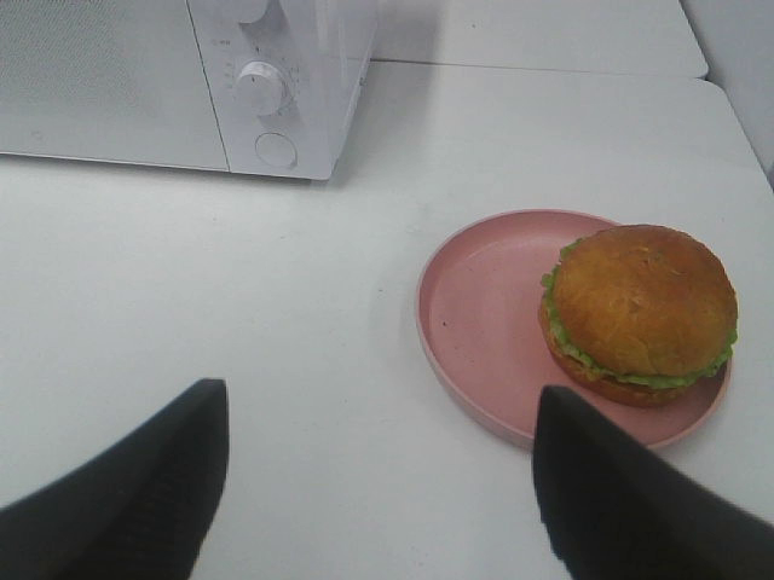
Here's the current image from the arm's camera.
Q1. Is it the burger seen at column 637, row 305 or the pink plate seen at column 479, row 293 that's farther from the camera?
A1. The pink plate.

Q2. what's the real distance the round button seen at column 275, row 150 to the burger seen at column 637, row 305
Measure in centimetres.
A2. 31.9 cm.

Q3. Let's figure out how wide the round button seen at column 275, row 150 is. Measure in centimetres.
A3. 3.4 cm.

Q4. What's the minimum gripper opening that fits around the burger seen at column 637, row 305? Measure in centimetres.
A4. 11.0 cm.

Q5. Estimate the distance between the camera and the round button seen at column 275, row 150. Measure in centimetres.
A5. 51.6 cm.

